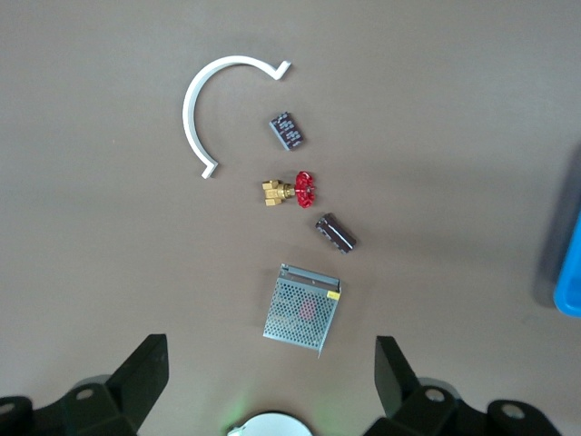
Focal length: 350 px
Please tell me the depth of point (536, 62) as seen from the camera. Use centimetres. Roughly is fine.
approximately 45 cm

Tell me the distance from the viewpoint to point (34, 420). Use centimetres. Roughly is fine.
approximately 10 cm

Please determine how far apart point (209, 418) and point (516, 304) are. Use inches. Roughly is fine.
approximately 23 in

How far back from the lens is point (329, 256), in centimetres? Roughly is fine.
approximately 56 cm

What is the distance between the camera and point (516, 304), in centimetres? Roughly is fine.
approximately 56 cm

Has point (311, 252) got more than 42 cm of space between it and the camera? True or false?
true

